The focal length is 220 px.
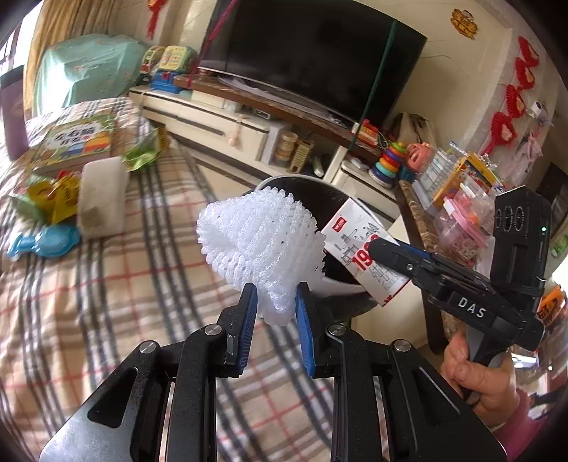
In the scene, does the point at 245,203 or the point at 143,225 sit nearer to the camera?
the point at 245,203

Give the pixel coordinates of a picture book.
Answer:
(76, 142)

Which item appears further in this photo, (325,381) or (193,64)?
(193,64)

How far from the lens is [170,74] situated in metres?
1.041

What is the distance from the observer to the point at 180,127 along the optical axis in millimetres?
1163

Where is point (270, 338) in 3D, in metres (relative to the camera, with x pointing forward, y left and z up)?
(0.170, 0.002, -0.088)

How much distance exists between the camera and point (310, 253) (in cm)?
11.8

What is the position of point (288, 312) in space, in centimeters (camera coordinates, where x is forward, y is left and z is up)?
(11.0, -0.8, -4.1)

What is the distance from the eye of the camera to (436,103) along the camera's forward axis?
0.873 m

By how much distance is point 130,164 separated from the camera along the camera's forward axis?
230mm

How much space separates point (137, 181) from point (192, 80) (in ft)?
3.843

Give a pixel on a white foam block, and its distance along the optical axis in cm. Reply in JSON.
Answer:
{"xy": [101, 195], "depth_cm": 16.0}

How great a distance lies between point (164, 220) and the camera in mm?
214

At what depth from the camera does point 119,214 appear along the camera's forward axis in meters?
0.172

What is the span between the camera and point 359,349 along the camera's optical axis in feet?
0.215

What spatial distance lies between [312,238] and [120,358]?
166 millimetres

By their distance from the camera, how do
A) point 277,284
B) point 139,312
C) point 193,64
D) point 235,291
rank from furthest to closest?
point 193,64 > point 235,291 > point 139,312 > point 277,284

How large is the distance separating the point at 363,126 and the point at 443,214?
0.674m
